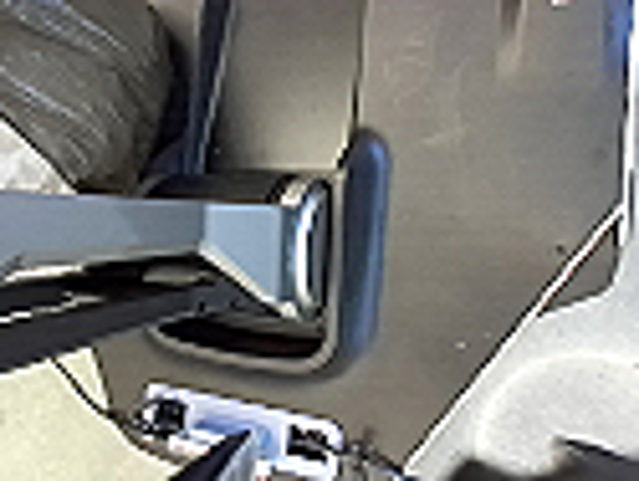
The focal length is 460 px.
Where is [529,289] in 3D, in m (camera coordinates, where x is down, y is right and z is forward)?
(0.039, 0.170, 0.365)

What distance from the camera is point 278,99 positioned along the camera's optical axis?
48.3 centimetres

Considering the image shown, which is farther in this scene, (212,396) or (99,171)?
(212,396)

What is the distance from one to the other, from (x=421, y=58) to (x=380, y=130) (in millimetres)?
73

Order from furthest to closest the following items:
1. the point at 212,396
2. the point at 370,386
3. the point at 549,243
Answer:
the point at 212,396 > the point at 370,386 > the point at 549,243

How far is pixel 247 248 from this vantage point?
30.9cm

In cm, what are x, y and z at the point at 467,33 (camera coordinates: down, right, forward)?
(-17.9, 12.8, 39.3)

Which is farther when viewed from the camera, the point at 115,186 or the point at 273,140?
the point at 273,140

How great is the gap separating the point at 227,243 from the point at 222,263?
0.045 feet

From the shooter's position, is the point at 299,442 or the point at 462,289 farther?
the point at 299,442

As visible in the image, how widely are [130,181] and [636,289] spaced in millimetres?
625

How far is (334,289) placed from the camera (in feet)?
1.25

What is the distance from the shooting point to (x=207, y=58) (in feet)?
1.60

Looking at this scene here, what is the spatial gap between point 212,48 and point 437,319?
0.36 metres

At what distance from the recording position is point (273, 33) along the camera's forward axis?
490 millimetres

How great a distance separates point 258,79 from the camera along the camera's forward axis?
493 millimetres

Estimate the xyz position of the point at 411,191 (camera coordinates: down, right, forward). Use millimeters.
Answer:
(-42, 80, 397)

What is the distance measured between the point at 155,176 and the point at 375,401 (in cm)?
29.8

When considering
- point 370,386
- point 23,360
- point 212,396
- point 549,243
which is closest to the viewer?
point 23,360

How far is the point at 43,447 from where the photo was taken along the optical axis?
1.12 meters

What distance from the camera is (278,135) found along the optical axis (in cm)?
48.0

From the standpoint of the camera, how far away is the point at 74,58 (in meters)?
0.34

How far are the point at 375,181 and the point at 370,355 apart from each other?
0.15 metres
